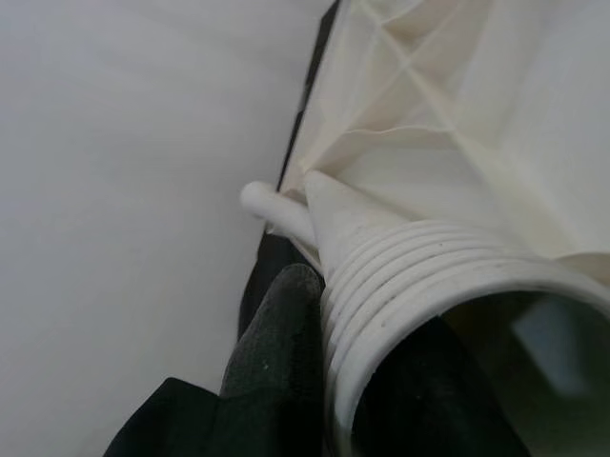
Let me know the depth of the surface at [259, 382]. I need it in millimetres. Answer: Somewhere near 62 mm.
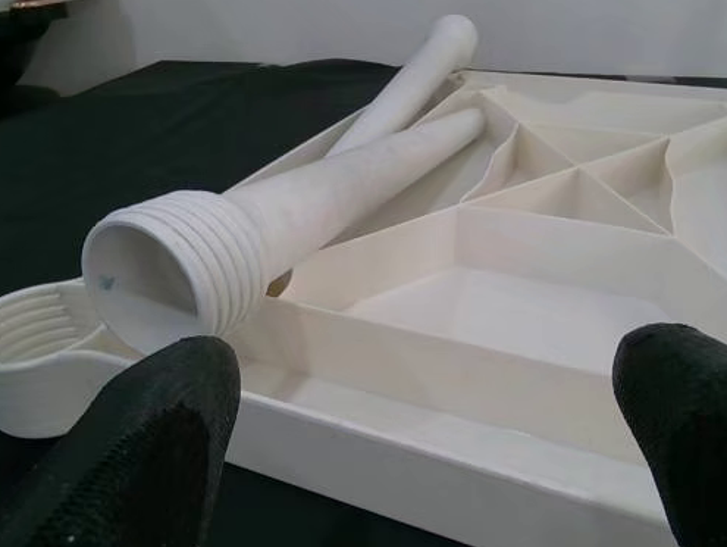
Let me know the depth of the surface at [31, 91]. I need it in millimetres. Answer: Somewhere near 788 mm.
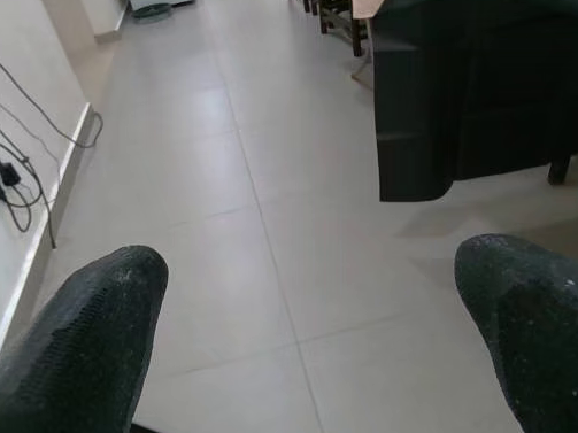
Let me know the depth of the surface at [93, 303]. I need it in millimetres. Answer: Somewhere near 73 mm.
